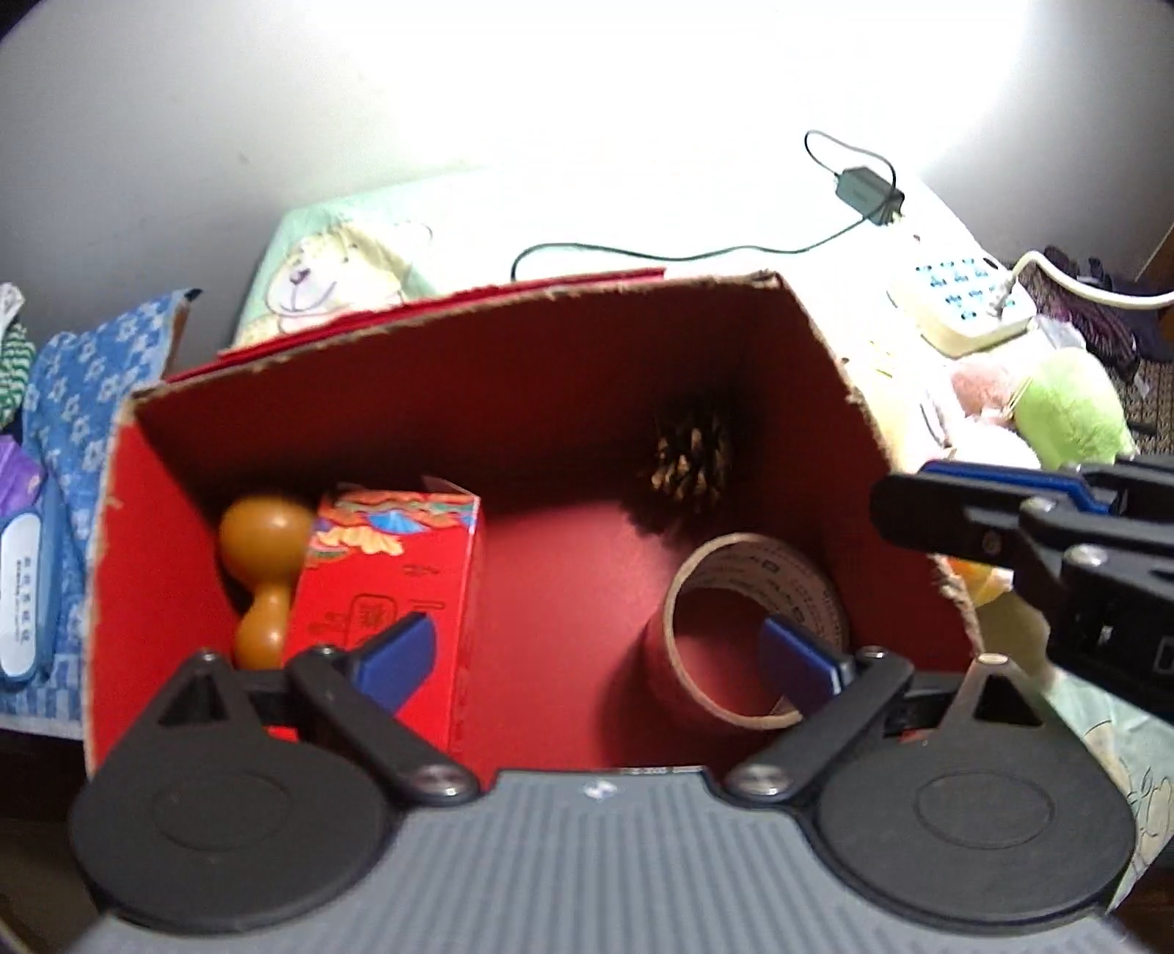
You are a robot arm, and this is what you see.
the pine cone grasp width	4cm
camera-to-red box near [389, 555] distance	22cm
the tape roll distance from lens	24cm
